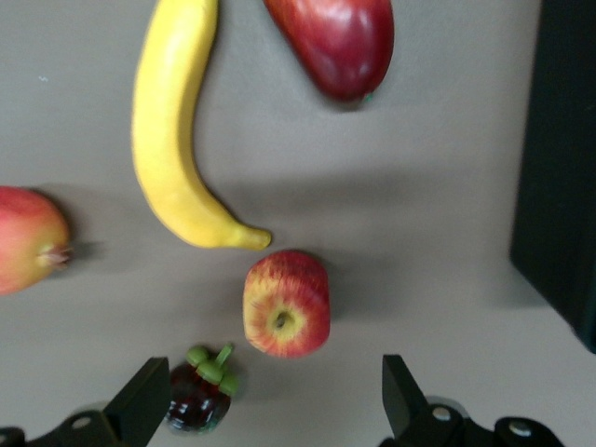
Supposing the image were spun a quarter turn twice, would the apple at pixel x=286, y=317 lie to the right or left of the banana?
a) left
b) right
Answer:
a
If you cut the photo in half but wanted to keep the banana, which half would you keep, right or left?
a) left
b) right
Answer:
a
